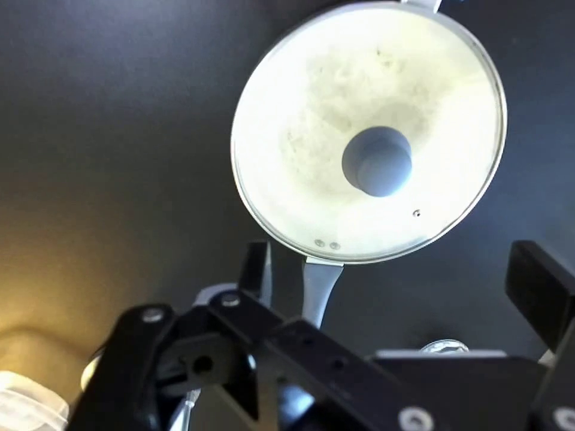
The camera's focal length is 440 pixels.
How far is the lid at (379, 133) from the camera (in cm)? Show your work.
Real size ≈ 27.0 cm
Endpoints: (231, 133), (505, 133)
Size in the image = 505 - 231 = 274 px
Depth = focal length × real size / size in the image = 440 × 27.0 / 274 = 43.4 cm
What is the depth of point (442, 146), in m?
0.50
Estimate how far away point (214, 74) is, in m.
0.45
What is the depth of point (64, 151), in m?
0.47
